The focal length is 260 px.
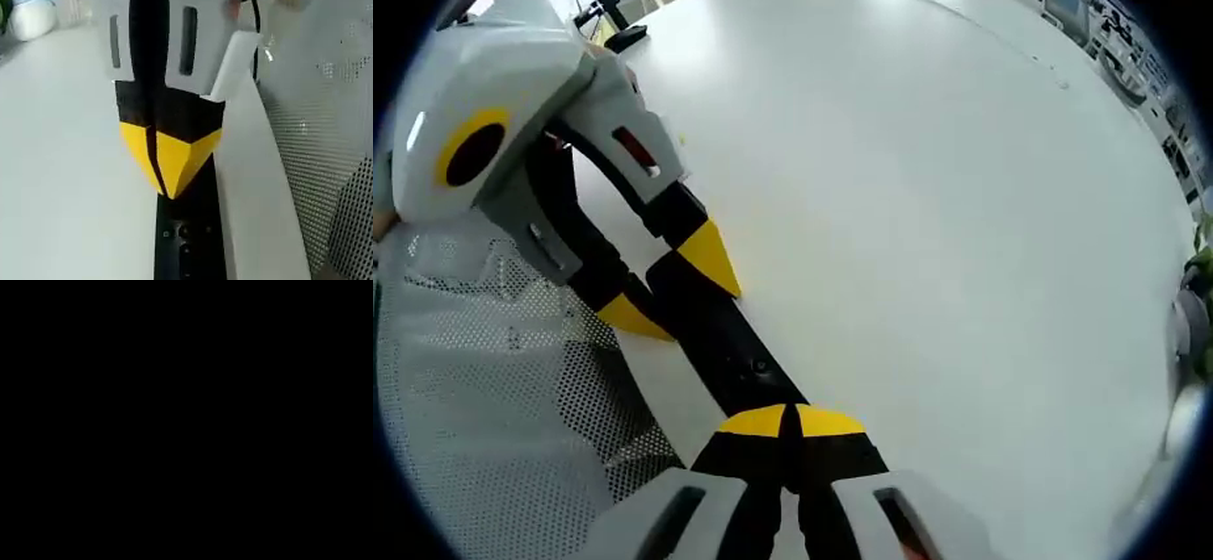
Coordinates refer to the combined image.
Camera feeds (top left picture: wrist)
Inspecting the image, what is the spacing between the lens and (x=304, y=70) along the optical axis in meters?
0.229

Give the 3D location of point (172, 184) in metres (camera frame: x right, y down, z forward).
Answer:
(-0.007, 0.024, 0.136)

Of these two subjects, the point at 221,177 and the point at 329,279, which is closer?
the point at 329,279

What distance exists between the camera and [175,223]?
0.140 meters

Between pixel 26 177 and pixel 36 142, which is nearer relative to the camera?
pixel 26 177

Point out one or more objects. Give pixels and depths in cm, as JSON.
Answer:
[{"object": "white bottle-like container", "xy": [32, 9], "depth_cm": 45.6}]

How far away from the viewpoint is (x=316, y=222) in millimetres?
171

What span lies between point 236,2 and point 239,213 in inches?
4.91

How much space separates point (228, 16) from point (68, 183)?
0.533ft

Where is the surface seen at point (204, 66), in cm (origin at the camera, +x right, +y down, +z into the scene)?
(0.7, -2.7, 9.4)

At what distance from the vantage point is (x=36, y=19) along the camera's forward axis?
47.4 cm

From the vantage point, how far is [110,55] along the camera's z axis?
123mm

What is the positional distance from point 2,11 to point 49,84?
29.8 cm

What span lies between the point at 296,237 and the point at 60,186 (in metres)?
0.172

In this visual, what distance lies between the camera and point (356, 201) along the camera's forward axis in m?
0.149

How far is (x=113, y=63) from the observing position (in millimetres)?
124

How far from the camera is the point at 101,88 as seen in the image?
289 millimetres
